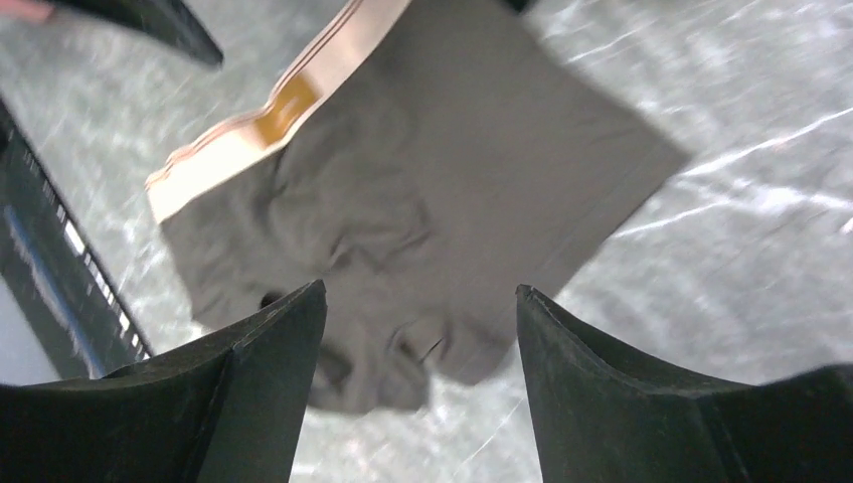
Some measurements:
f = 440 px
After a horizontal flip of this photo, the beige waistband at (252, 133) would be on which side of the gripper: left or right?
right

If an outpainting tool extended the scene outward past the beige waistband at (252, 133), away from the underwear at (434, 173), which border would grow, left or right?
left

